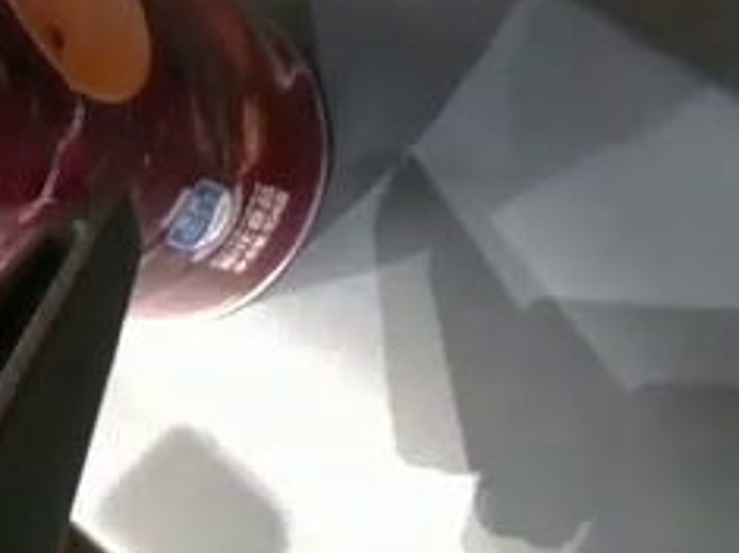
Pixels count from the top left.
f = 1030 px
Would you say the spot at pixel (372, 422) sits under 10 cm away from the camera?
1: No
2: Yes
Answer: 1
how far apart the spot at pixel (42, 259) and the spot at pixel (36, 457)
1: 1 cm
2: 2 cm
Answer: 2
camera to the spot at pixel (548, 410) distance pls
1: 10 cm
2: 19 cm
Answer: 2
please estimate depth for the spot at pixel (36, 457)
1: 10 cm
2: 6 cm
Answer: 1
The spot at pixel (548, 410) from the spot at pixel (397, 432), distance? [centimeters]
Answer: 3 cm
